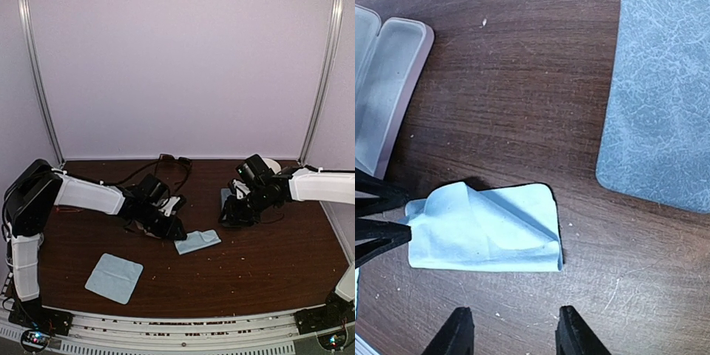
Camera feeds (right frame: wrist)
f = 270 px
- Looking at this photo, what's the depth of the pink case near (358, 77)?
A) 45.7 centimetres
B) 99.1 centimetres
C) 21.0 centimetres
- C
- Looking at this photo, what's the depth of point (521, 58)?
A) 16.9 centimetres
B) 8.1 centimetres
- A
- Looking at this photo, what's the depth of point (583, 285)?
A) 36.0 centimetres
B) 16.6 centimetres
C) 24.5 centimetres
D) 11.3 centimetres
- B
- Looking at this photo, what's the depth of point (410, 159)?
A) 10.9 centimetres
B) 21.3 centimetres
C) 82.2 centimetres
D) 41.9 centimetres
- B
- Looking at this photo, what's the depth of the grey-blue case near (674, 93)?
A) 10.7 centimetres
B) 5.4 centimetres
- A
